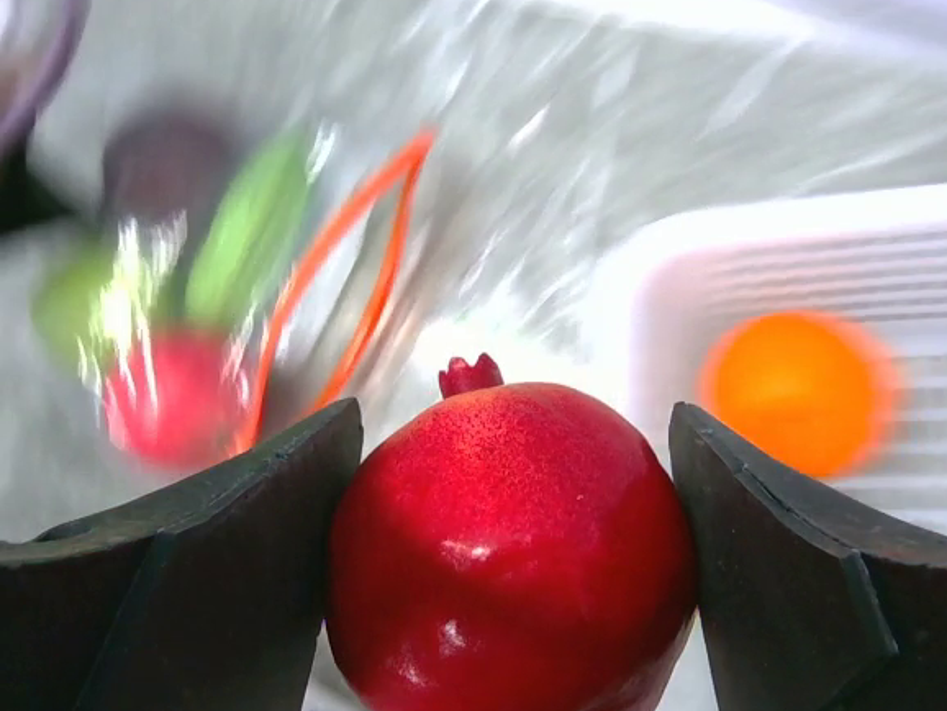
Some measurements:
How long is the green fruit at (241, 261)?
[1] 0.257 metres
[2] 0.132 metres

2

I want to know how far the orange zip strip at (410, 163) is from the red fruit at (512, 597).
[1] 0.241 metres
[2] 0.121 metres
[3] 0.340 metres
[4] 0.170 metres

3

